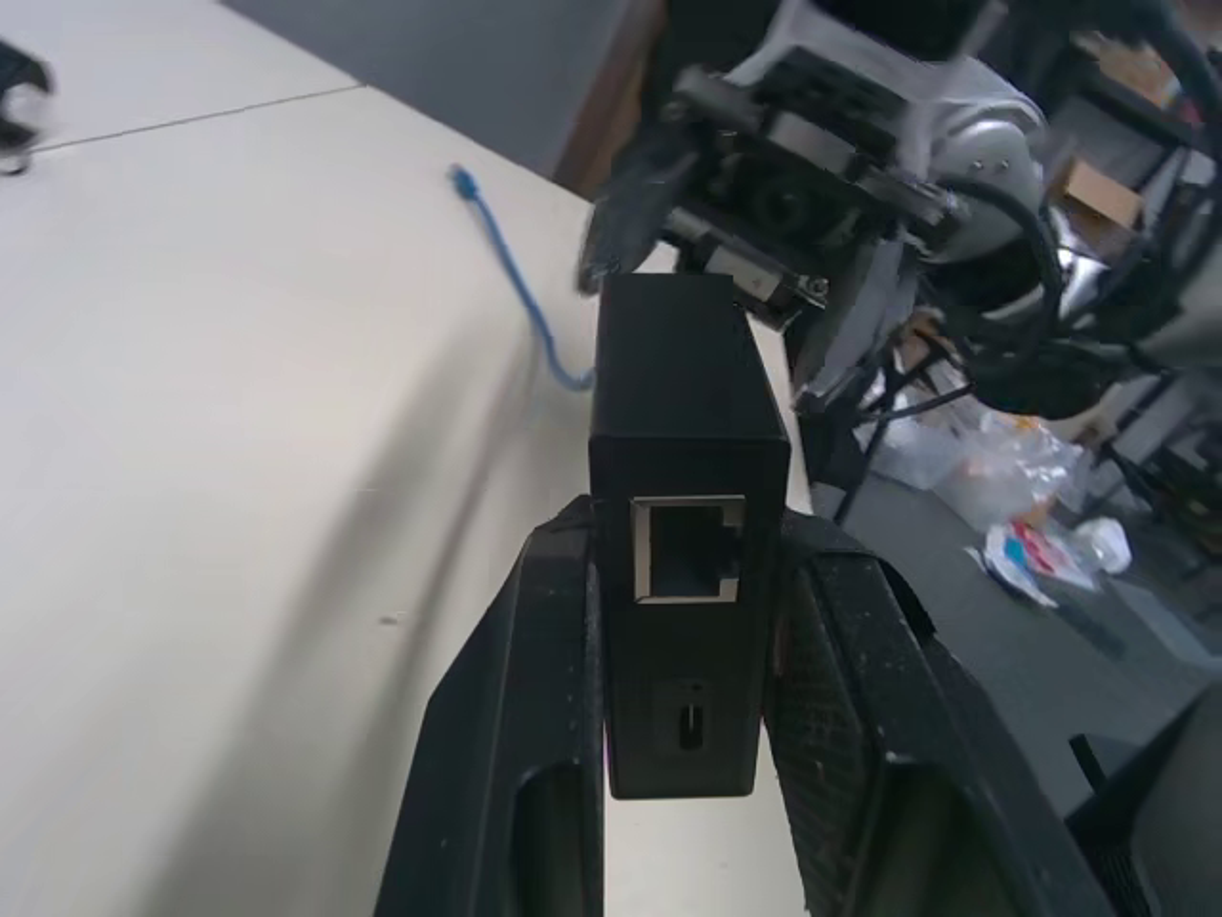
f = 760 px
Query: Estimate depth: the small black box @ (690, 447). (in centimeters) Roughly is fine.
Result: 8 cm
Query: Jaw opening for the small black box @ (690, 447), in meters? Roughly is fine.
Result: 0.02 m
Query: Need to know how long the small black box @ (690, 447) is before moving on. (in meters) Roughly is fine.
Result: 0.07 m
